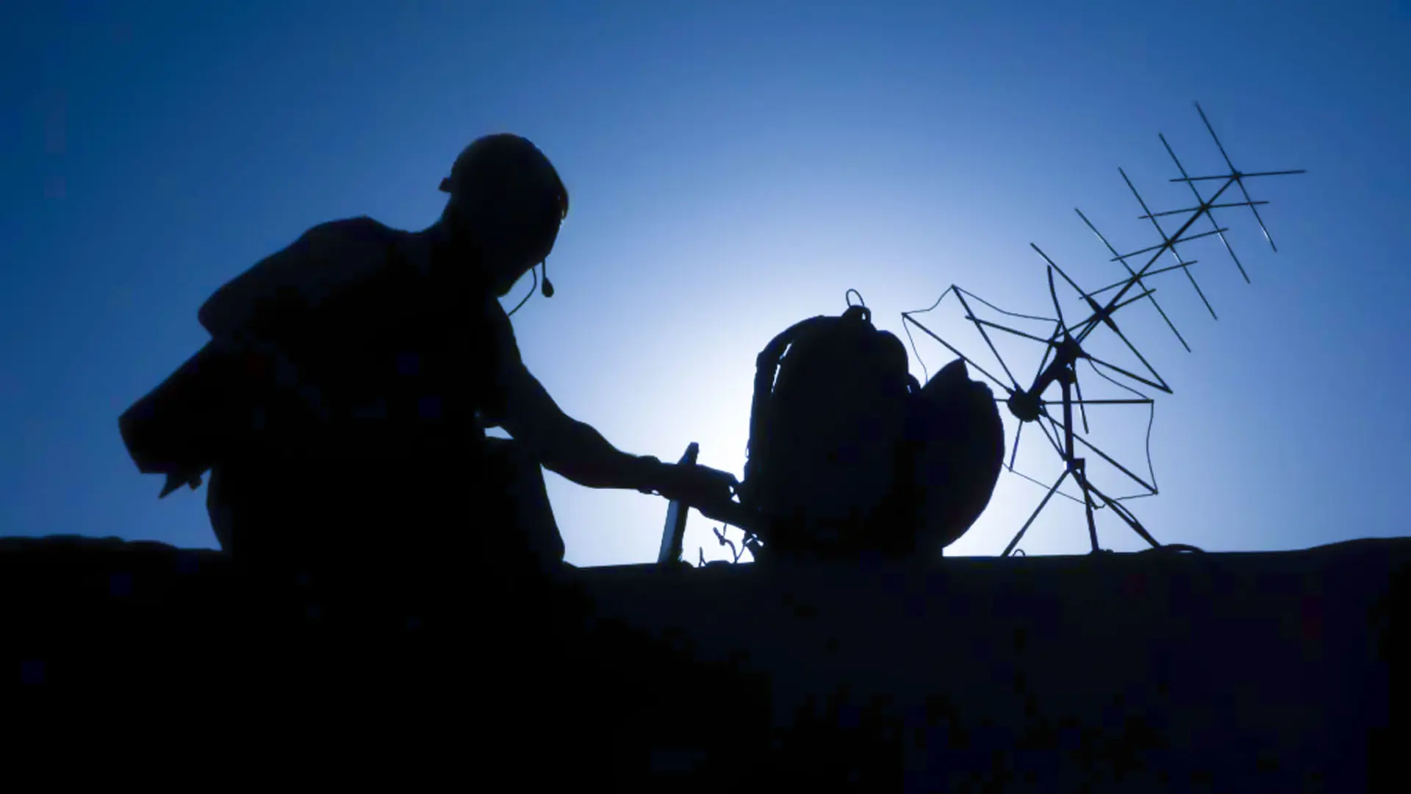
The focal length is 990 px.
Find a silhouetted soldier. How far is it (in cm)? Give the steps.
Pixel: (412, 410)
Endpoints: (383, 613), (467, 147)
Size in pixels = √((467 − 383)² + (613 − 147)²) = 474 px
Real size ≈ 71.1 cm
Distance = focal length × real size ÷ size in pixels = 990 × 71.1 ÷ 474 = 148.5 cm
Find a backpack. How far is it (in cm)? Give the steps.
Pixel: (864, 445)
Endpoints: (754, 403), (991, 493)
Size in pixels = √((991 − 754)² + (493 − 403)²) = 254 px
Real size ≈ 46.9 cm
Distance = focal length × real size ÷ size in pixels = 990 × 46.9 ÷ 254 = 182.8 cm
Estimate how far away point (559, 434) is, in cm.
194.0
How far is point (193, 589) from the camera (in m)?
1.20
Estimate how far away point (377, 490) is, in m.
1.39
